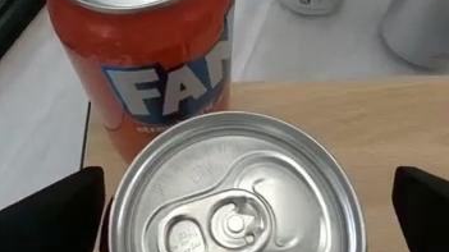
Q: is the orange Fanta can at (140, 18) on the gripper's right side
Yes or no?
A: No
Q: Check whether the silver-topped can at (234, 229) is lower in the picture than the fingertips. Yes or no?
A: Yes
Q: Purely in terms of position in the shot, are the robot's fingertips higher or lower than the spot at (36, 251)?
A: Higher
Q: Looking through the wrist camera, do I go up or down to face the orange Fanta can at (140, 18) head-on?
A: Up
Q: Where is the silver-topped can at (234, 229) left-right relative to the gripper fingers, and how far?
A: 0.4 cm to the left
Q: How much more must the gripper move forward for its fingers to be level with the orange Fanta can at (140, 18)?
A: Roughly 2.8 cm
